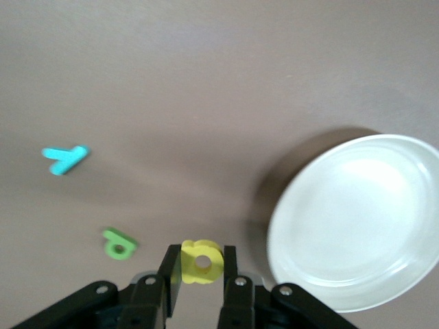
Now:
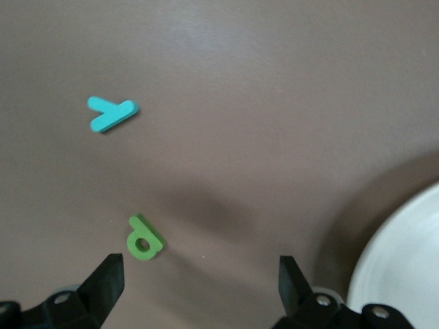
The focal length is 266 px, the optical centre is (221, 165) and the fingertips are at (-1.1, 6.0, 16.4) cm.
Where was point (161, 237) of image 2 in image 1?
[133, 240]
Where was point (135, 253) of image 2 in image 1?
[114, 256]
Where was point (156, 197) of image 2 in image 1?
[120, 212]
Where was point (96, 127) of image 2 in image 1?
[56, 171]
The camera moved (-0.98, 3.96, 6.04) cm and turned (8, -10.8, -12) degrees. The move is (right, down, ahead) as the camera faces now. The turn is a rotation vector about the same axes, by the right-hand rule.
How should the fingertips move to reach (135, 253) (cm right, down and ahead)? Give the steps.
In image 1: (114, 256)
Lens distortion: small
With the camera's turn undone = (114, 256) rotated by (-8, 10.8, 12) degrees = (145, 273)
Parallax in y = 273 − 253 = 20 px
Pixels from centre = 273 − 165 = 108 px
Depth = (focal length × move down − pixels from centre × move ahead) / parallax = (266 × 3.96 − 108 × 6.04) / 20 = (1053.36 − 652.32) / 20 = 401.04 / 20 = 20.1 cm
Right of the camera = (x − centre x) × depth / focal length = (135 − 221) × 20.1 / 266 = -6.5 cm
Down from the camera = (y − centre y) × depth / focal length = (253 − 165) × 20.1 / 266 = 6.6 cm
From the fingertips = (right, down, depth) − fingertips = (-6.5, 6.6, 20.1) − (-1.1, 6.0, 16.4) = (-5.4, 0.6, 3.7) cm
Between the fingers? no
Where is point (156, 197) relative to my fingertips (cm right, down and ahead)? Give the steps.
In image 1: (120, 212)
Lens distortion: small
With the camera's turn undone = (120, 212) rotated by (-8, 10.8, 12) degrees = (161, 231)
Parallax in y = 231 − 197 = 34 px
Pixels from centre = 231 − 165 = 66 px
Depth = (focal length × move down − pixels from centre × move ahead) / parallax = (266 × 3.96 − 66 × 6.04) / 34 = (1053.36 − 398.64) / 34 = 654.72 / 34 = 19.3 cm
Right of the camera = (x − centre x) × depth / focal length = (156 − 221) × 19.3 / 266 = -4.7 cm
Down from the camera = (y − centre y) × depth / focal length = (197 − 165) × 19.3 / 266 = 2.3 cm
From the fingertips = (right, down, depth) − fingertips = (-4.7, 2.3, 19.3) − (-1.1, 6.0, 16.4) = (-3.6, -3.7, 2.9) cm
Between the fingers? no
